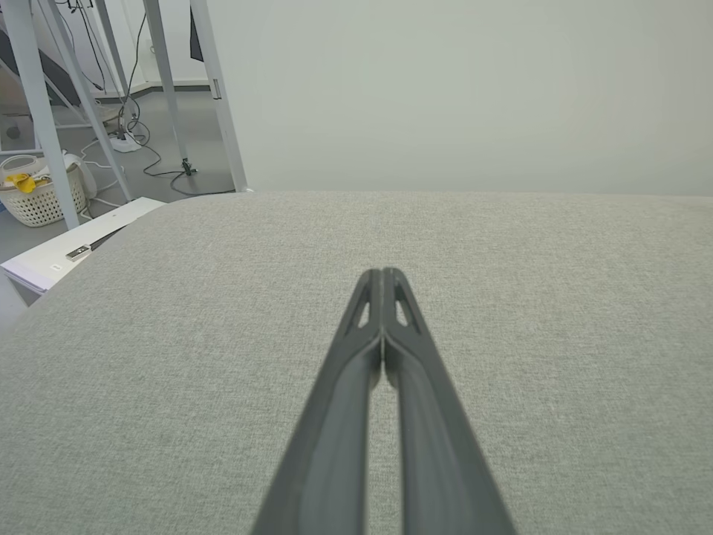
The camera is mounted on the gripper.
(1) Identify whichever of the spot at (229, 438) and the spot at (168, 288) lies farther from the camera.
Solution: The spot at (168, 288).
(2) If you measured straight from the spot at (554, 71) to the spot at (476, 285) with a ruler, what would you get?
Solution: Roughly 0.404 m.
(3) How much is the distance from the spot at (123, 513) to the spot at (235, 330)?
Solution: Roughly 0.118 m.
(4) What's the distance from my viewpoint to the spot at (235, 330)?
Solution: Roughly 0.265 m.
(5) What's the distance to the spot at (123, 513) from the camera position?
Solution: Roughly 0.179 m.
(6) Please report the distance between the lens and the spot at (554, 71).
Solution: Roughly 0.491 m.
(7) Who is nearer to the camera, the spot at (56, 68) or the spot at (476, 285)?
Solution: The spot at (476, 285).
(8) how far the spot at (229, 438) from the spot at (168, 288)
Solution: Roughly 0.157 m.
